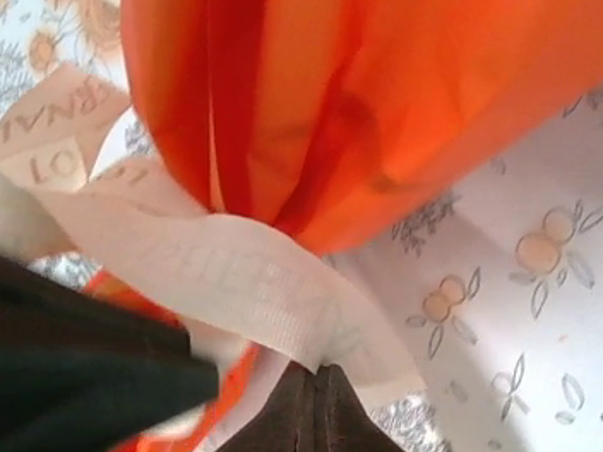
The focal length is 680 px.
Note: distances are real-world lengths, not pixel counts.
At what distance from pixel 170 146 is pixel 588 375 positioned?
13.8 centimetres

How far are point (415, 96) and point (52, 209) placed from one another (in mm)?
95

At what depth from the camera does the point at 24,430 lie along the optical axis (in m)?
0.141

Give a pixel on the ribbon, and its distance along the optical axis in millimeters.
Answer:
(238, 267), 159 millimeters

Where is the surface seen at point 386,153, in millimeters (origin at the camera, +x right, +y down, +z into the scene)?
(20, -16, 157)

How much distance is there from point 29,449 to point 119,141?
0.179m

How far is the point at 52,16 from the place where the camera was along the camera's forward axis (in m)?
0.331

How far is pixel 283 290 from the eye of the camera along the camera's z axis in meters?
0.156

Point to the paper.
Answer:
(425, 36)

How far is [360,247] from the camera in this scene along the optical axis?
0.229 m

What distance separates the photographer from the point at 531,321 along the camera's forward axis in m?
0.194

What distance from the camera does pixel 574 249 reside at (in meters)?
0.186

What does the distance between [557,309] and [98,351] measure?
0.126 metres

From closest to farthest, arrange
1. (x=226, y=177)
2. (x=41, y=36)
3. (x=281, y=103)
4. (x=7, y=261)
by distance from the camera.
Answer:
(x=7, y=261) → (x=281, y=103) → (x=226, y=177) → (x=41, y=36)

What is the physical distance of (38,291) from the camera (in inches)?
5.54

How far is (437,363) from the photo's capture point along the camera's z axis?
0.213 meters

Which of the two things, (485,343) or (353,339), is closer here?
(353,339)

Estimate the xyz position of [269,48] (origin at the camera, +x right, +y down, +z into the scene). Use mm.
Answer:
(-7, -39, 156)

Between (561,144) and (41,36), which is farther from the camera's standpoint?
(41,36)
